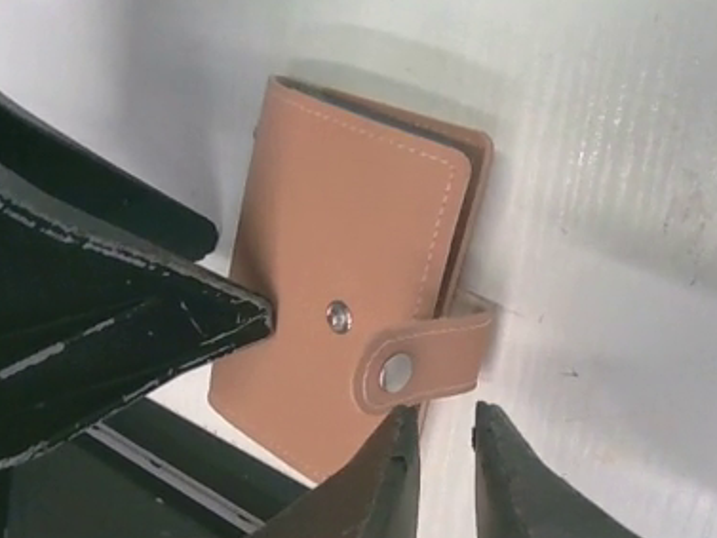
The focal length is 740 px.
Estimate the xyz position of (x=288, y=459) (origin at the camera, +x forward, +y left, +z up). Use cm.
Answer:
(23.7, 2.2, -6.0)

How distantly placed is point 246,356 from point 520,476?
0.508 feet

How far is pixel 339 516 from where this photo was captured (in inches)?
3.47

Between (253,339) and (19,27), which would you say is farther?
(19,27)

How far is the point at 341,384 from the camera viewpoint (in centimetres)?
21.9

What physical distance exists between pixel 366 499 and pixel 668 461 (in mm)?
118

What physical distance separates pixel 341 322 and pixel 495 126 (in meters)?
0.07

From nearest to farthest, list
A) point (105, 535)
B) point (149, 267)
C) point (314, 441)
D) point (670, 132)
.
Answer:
point (670, 132) < point (149, 267) < point (314, 441) < point (105, 535)

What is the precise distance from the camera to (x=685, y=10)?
0.17 metres

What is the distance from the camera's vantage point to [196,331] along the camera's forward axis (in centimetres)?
21.3

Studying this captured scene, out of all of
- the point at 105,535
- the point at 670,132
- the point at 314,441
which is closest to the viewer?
the point at 670,132

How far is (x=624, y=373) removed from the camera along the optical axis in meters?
0.18

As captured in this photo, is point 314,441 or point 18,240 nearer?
point 18,240

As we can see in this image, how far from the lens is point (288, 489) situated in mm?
261

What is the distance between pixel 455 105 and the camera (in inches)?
8.16

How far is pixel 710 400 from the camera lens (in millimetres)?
172

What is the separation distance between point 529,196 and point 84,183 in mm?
132

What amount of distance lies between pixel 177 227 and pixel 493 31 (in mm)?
121

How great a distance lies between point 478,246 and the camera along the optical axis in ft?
0.68

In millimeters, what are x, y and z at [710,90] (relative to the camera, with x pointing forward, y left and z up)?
(167, -81, 42)

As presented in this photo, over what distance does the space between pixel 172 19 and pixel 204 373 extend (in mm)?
122

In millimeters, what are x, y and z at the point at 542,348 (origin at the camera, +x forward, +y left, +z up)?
(198, -50, -21)

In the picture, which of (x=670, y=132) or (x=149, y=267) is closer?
(x=670, y=132)
